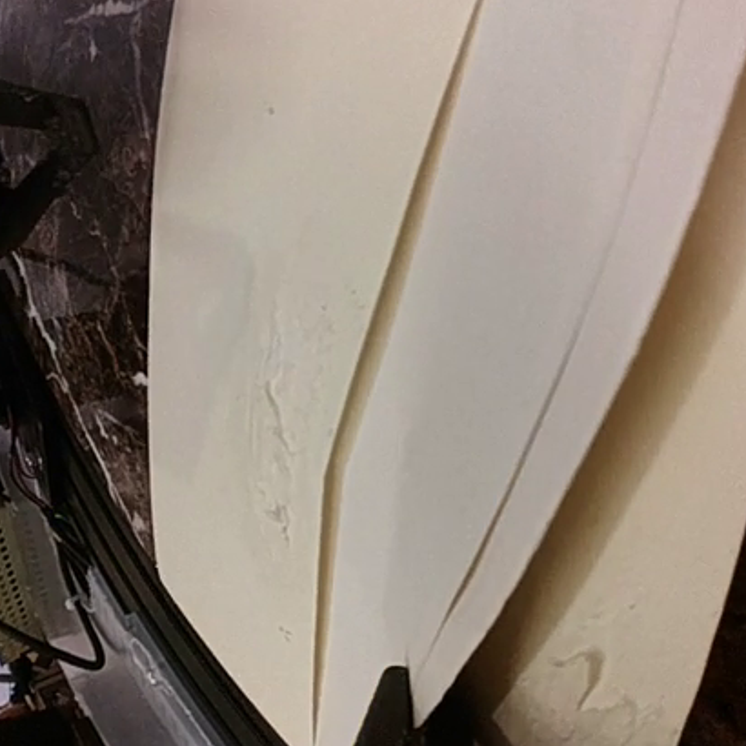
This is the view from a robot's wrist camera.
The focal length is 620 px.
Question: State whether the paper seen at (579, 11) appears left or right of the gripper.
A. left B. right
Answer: B

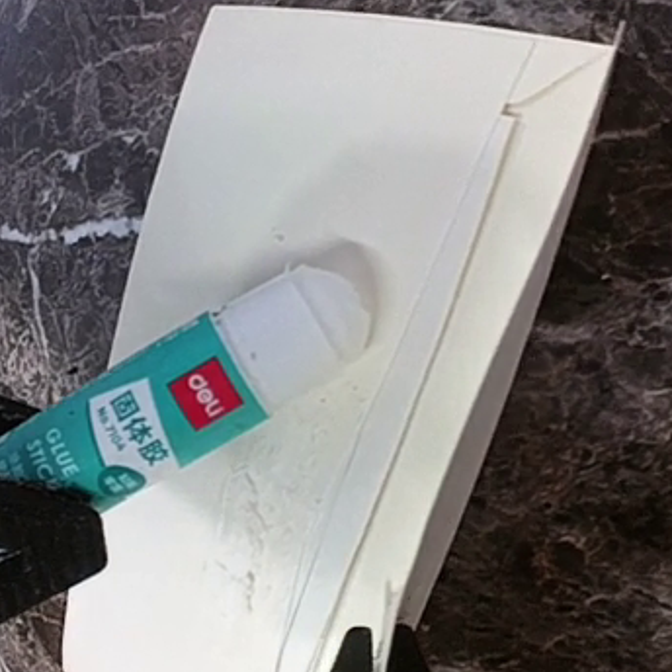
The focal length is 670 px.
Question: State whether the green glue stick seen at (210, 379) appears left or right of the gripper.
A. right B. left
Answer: B

